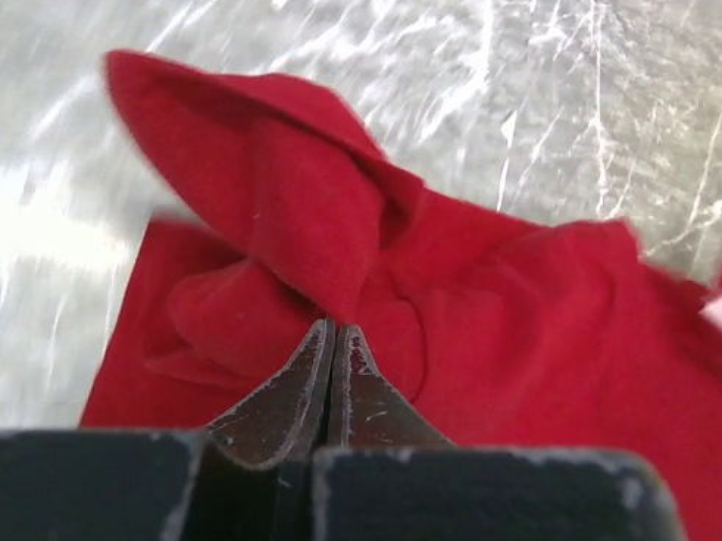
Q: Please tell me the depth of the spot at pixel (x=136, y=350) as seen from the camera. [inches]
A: Around 11.3 inches.
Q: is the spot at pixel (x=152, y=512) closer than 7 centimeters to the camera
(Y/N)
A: Y.
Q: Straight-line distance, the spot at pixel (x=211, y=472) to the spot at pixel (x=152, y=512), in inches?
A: Around 0.3 inches.
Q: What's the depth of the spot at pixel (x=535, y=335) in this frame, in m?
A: Around 0.327 meters.
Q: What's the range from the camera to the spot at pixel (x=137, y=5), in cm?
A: Around 30.3 centimeters.
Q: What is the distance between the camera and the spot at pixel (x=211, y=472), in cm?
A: Around 3.9 centimeters.
